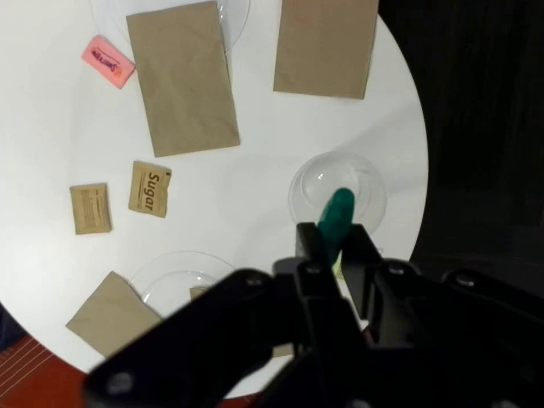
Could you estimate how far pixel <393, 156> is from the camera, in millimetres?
491mm

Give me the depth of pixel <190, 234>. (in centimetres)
51.9cm

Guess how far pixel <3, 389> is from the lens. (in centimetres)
88.1cm

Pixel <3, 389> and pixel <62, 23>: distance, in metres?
0.809m

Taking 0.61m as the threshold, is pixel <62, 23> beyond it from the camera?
no

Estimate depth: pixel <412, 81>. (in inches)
18.8in

